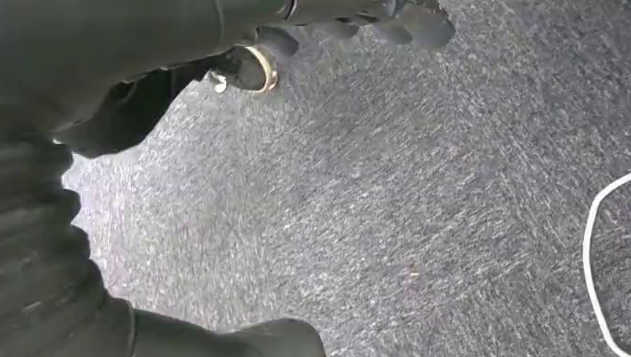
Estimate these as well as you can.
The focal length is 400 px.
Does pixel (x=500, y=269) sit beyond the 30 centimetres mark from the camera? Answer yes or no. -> Yes
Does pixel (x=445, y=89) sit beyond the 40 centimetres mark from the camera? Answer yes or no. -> Yes
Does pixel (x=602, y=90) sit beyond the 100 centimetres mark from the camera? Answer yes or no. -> No
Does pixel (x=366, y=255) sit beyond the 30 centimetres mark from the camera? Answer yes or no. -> Yes
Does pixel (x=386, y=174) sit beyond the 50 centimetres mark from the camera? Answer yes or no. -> Yes
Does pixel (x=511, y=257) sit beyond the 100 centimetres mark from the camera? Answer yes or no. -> No
